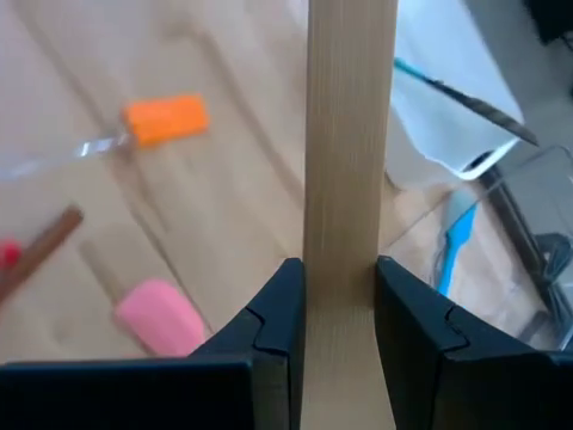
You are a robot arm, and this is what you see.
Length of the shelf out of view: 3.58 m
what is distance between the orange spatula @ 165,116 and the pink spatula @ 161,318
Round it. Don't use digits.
fifteen centimetres
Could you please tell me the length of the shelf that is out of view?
The shelf is 3.58 m long.
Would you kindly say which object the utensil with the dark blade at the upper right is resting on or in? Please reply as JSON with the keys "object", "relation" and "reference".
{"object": "utensil with a dark blade", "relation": "on", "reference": "white container"}
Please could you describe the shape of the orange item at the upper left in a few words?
Roughly rectangular
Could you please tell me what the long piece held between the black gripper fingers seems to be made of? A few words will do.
Light brown wood
